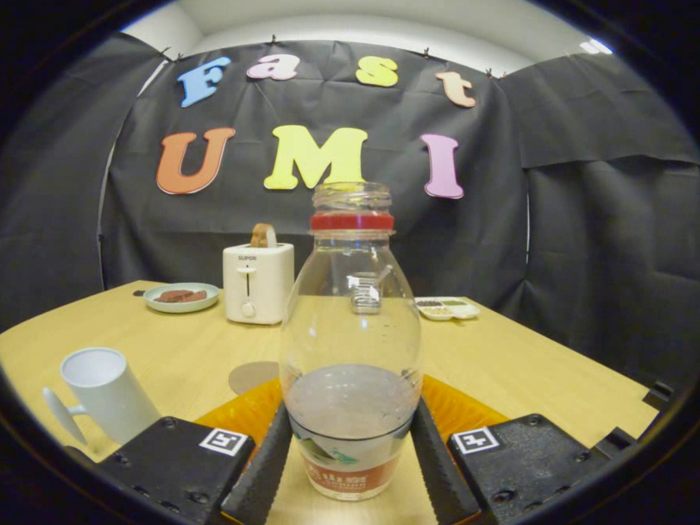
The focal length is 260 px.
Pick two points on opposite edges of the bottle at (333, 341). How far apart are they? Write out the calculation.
True span ≈ 5.4 cm
Edge pixels: (281, 345), (419, 337)
Apparent span = √((419 − 281)² + (345 − 337)²) = 138 px
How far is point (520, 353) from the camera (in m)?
0.37
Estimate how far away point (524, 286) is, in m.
0.91
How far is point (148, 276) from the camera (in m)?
0.77
